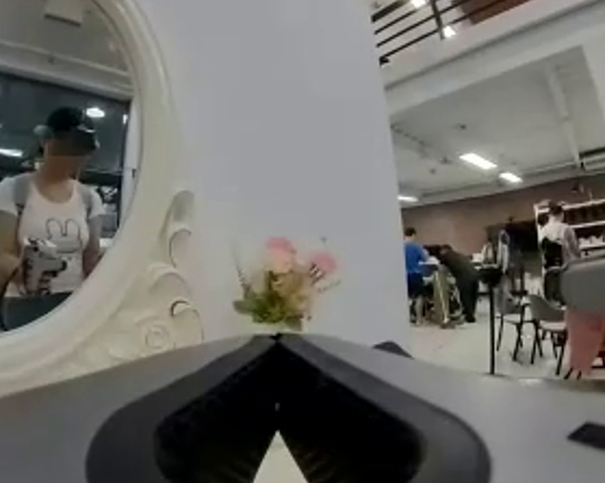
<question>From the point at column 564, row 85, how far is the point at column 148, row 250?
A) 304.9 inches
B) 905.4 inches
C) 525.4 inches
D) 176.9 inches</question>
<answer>D</answer>
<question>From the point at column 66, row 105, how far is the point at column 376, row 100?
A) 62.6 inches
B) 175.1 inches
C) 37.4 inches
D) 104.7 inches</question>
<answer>C</answer>
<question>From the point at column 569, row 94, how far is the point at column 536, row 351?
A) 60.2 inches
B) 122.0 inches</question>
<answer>B</answer>
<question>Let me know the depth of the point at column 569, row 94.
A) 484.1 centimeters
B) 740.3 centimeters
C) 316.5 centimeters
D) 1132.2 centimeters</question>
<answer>C</answer>
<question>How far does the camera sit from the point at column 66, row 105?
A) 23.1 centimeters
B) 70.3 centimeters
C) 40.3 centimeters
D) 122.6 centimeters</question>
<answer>C</answer>
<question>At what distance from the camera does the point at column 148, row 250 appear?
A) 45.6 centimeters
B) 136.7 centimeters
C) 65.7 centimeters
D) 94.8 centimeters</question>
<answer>A</answer>
